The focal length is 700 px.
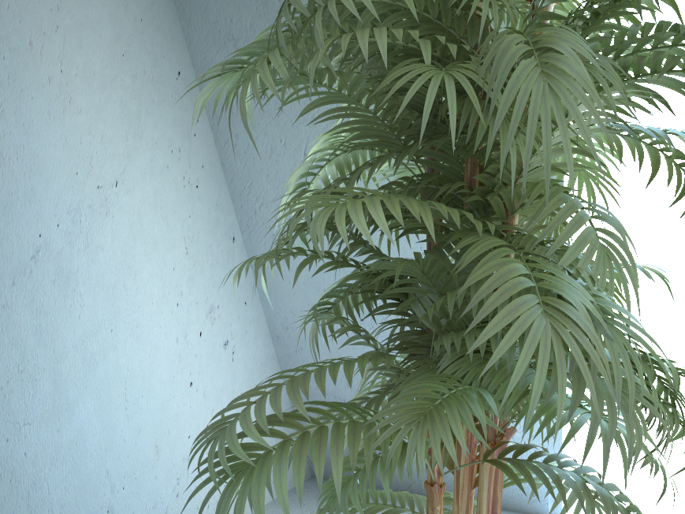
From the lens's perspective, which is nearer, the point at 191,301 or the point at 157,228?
the point at 157,228

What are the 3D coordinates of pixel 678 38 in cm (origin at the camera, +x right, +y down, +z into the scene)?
(48, -31, 101)

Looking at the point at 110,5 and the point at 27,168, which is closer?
the point at 27,168

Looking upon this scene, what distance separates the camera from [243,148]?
2.32 m

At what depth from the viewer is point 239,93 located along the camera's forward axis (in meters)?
2.21

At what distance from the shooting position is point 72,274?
175 cm

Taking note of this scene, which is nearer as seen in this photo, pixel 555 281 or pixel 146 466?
pixel 555 281

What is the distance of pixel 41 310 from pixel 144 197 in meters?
0.48

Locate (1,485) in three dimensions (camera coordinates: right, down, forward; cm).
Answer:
(-77, 51, 157)

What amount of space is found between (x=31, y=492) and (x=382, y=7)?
138 centimetres

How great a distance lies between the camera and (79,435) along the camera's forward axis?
179 centimetres

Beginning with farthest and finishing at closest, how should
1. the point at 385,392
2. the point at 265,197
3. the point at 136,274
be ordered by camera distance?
the point at 265,197 → the point at 136,274 → the point at 385,392

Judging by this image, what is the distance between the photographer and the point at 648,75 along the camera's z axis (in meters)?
1.03

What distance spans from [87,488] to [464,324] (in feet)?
4.11

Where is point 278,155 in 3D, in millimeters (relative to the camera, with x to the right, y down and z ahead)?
(-209, -332, 2295)

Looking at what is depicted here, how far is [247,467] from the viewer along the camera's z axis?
2.80ft

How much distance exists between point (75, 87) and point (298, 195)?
0.87m

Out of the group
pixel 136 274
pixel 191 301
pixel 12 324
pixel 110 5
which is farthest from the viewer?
pixel 191 301

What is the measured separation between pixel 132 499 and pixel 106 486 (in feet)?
0.44

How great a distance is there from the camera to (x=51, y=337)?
1.69m

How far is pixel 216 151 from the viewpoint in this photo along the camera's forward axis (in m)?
2.36

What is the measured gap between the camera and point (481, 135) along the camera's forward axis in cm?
92

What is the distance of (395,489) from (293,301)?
106 centimetres
